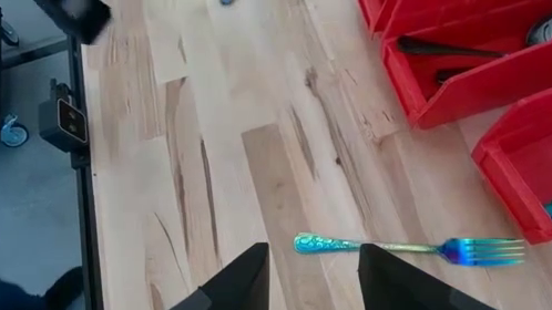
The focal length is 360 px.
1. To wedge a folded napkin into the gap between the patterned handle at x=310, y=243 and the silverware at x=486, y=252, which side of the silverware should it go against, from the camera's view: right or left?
left
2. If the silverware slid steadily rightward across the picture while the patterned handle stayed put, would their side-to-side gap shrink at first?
no
